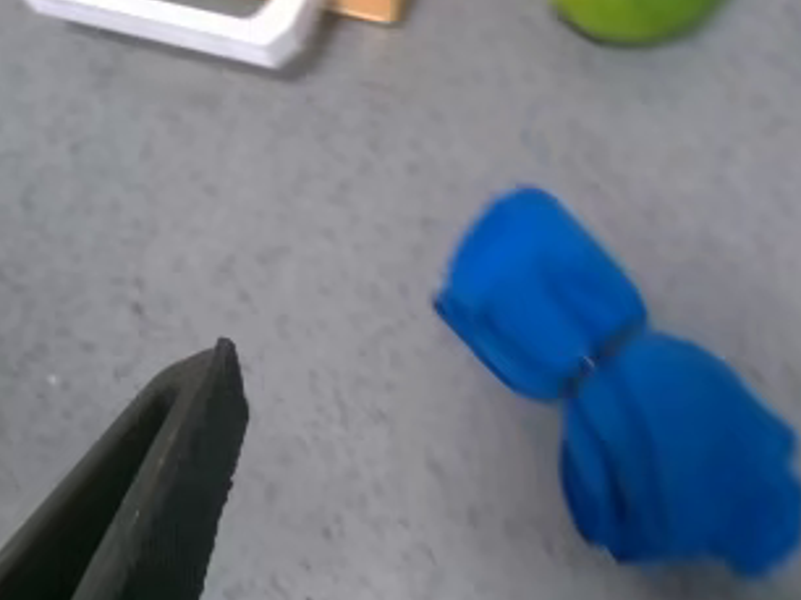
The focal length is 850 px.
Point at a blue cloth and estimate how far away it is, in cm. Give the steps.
Pixel: (679, 486)
Edge pixels: (457, 252), (770, 565)
Apparent span = sqrt((770 - 457)^2 + (565 - 252)^2) = 443 px
Physical span ≈ 16.6 cm
Depth = focal length * physical span / apparent span = 850 * 16.6 / 443 = 31.9 cm
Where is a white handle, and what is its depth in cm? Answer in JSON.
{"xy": [260, 40], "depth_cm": 38.1}
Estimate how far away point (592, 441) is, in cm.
31.9
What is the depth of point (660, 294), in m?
0.373
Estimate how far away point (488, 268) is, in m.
0.330
